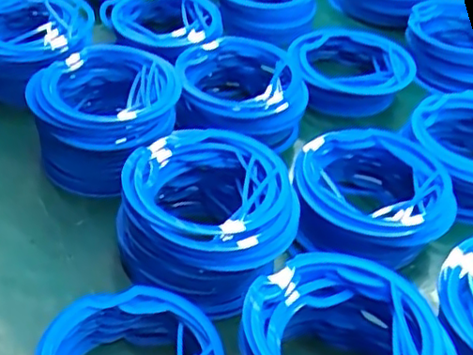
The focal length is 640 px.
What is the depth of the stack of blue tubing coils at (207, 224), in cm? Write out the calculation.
Edge pixels: (211, 129), (211, 319)
Physical size: about 12.0 cm
Size in the image = 319 - 129 = 190 px
Depth = focal length * physical size / size in the image = 640 * 12.0 / 190 = 40.4 cm
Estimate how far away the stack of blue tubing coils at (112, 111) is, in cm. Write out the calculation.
Edge pixels: (25, 97), (179, 97)
Physical size: about 11.6 cm
Size in the image = 179 - 25 = 154 px
Depth = focal length * physical size / size in the image = 640 * 11.6 / 154 = 48.2 cm
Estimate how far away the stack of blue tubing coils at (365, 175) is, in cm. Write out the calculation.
Edge pixels: (298, 200), (456, 200)
Physical size: about 10.8 cm
Size in the image = 456 - 298 = 158 px
Depth = focal length * physical size / size in the image = 640 * 10.8 / 158 = 43.7 cm
